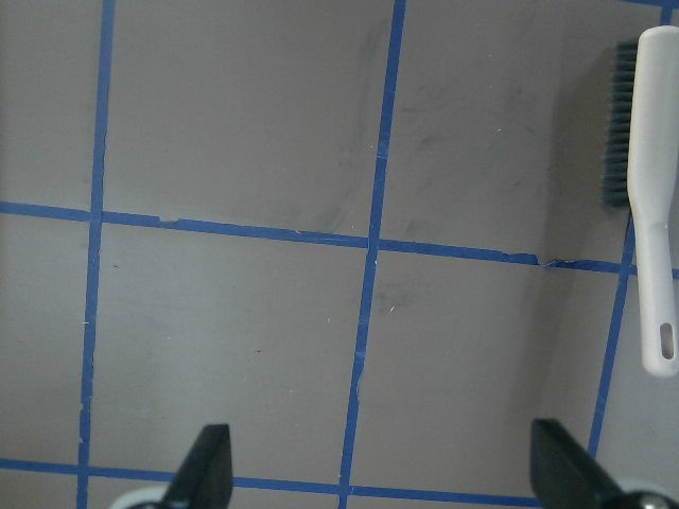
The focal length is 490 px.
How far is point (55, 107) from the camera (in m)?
0.41
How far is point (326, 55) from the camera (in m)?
0.42
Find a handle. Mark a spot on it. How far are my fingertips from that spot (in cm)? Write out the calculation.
Where the fingertips would meet: pixel (378, 433), depth ≈ 16.0 cm
Handle: pixel (654, 265), depth ≈ 38.9 cm
Ahead = object depth − fingertip depth = 38.9 − 16.0 = 22.9 cm
Right of the fingertips ≈ 23.6 cm
Down from the fingertips ≈ -5.0 cm
Straight-line distance = √(ahead² + right² + down²) = √(22.9² + 23.6² + (-5.0)²) = 33.3 cm
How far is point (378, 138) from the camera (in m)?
0.43
